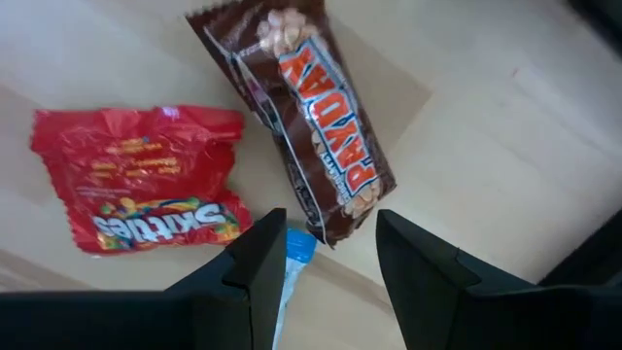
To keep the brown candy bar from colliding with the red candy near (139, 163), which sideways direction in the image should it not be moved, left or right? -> left
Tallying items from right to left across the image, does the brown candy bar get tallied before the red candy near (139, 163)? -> yes
